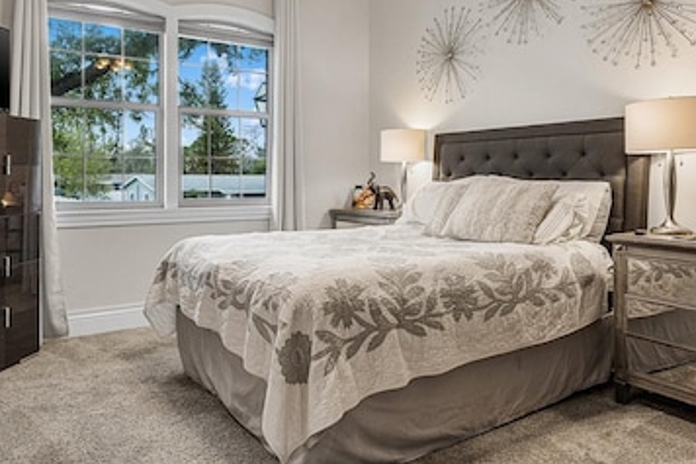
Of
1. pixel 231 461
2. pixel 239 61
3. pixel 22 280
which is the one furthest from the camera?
pixel 239 61

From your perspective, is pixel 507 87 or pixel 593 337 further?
pixel 507 87

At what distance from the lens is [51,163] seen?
3.87 metres

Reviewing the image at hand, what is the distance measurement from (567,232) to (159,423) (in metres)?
2.21

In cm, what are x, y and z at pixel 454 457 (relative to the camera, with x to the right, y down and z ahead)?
(40, 85, 242)

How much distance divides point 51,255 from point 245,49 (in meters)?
2.24

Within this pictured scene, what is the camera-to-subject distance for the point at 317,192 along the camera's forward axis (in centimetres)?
521

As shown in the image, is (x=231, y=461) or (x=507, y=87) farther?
(x=507, y=87)

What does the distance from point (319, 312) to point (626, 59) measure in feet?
8.18

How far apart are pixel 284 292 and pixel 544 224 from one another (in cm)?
164

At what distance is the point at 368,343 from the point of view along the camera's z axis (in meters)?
2.17

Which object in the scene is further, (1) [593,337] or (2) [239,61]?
(2) [239,61]

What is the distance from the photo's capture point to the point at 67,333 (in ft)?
13.1

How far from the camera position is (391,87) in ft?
17.0

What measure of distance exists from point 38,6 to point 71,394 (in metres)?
2.46

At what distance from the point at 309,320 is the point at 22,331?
7.51 feet

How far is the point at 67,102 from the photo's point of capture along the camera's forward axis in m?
4.06

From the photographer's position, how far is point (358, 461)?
2235mm

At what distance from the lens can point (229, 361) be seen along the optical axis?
107 inches

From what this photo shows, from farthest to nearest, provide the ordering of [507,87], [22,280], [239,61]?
[239,61] > [507,87] > [22,280]

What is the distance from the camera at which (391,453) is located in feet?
7.64

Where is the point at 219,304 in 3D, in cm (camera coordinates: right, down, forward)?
(-56, 31, 262)

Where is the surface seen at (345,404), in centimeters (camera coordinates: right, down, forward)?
(-1, 56, 206)
